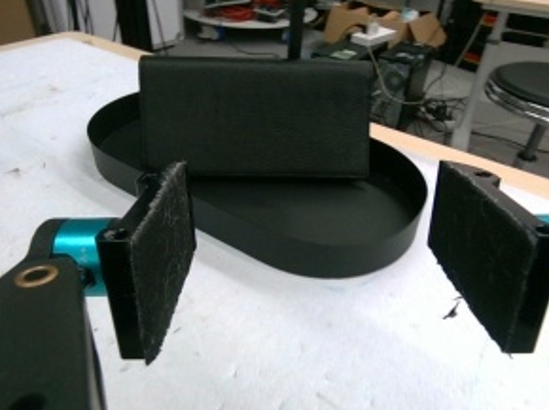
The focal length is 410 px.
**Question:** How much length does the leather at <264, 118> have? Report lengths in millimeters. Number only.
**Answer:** 182

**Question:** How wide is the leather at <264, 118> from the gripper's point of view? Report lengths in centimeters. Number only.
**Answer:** 8.9

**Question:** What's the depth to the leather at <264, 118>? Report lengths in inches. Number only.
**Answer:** 12.9

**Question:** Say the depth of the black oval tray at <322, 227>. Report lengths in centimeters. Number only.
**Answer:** 30.3

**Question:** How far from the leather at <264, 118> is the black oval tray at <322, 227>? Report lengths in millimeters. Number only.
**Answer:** 100

